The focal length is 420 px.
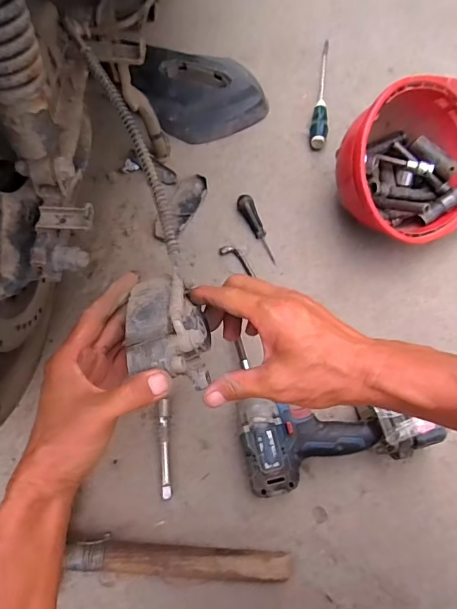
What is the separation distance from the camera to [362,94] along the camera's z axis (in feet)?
2.62

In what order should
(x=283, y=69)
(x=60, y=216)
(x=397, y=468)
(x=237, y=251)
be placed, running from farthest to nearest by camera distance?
(x=283, y=69) > (x=237, y=251) > (x=397, y=468) > (x=60, y=216)

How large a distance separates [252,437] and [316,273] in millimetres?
277

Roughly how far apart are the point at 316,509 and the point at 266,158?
561mm

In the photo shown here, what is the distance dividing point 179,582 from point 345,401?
1.195 ft

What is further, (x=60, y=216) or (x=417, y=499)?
(x=417, y=499)

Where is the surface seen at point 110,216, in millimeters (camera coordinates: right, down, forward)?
(-194, -145, 687)

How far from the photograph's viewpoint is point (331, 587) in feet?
1.65

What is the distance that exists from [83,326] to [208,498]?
32.3cm

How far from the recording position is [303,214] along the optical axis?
27.23 inches

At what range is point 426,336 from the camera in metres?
0.62

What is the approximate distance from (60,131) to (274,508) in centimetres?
50.3

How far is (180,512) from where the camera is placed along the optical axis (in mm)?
535

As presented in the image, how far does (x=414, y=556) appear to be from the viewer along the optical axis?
51.9 centimetres

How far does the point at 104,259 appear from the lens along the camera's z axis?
0.66 metres

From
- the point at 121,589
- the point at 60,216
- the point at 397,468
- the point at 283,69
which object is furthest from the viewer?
the point at 283,69

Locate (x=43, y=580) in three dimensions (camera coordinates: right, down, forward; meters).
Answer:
(-0.130, 0.193, 0.293)

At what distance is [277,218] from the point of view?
0.69 meters

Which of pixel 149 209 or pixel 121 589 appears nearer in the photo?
pixel 121 589

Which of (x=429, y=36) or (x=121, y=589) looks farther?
(x=429, y=36)

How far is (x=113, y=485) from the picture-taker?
53.9 centimetres

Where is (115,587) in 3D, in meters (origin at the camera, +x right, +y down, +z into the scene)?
(-0.135, 0.338, 0.500)

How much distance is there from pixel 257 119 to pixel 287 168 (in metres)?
0.11
